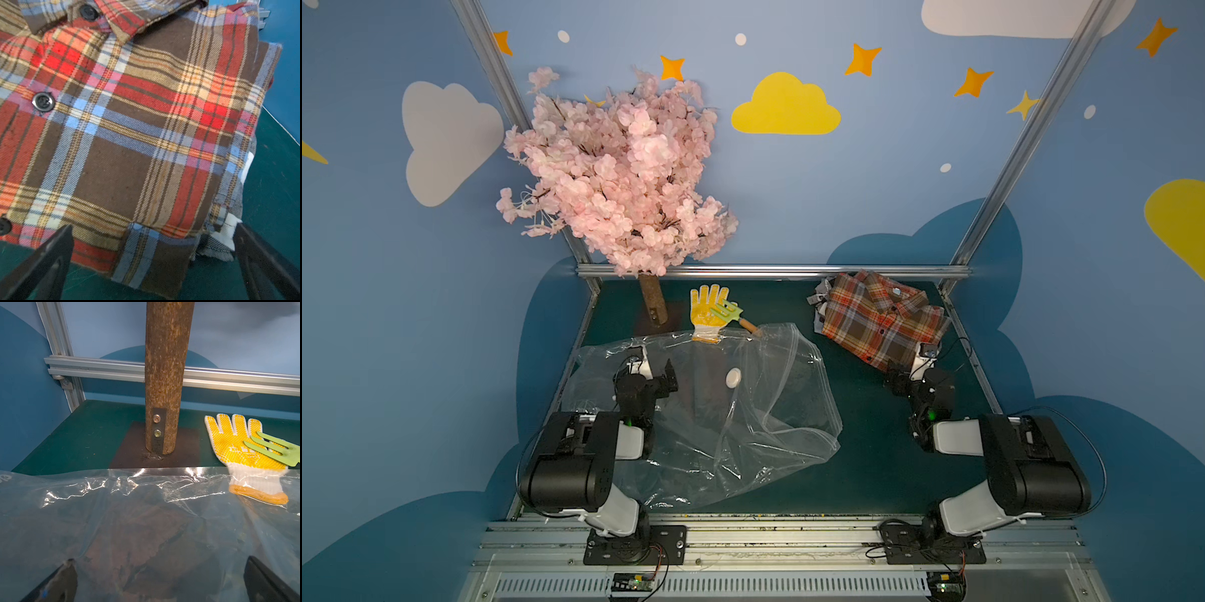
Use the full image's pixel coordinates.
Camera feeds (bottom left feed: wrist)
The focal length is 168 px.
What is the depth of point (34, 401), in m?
0.362
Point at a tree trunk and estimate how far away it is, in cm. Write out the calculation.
Pixel: (165, 379)
Opposite edges: (144, 378), (183, 380)
Span in pixels = √((183 − 144)² + (380 − 378)²) = 39 px
Actual span ≈ 4.9 cm
Distance = focal length × actual span / span in pixels = 168 × 4.9 / 39 = 21.1 cm
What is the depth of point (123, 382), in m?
0.403
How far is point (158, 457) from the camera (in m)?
0.269
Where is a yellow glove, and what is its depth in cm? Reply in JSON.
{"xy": [243, 447], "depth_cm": 28.5}
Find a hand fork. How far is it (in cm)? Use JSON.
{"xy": [287, 452], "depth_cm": 27.5}
